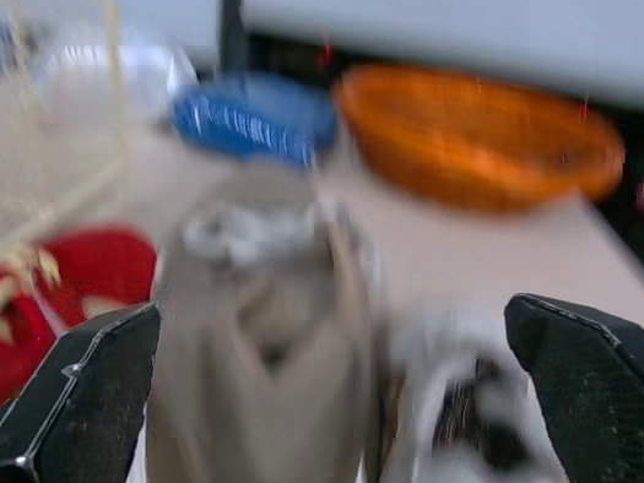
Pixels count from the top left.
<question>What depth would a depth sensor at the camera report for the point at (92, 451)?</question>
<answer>6.5 cm, roughly.</answer>
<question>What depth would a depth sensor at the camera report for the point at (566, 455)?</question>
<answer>8.2 cm, roughly.</answer>
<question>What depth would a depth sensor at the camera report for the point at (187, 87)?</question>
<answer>48.0 cm, roughly.</answer>
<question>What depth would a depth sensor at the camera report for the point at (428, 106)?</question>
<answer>57.3 cm, roughly.</answer>
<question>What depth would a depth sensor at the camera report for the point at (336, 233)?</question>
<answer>21.8 cm, roughly.</answer>
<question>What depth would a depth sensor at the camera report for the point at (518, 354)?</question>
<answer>10.0 cm, roughly.</answer>
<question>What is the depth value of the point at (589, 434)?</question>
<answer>That's 7.7 cm.</answer>
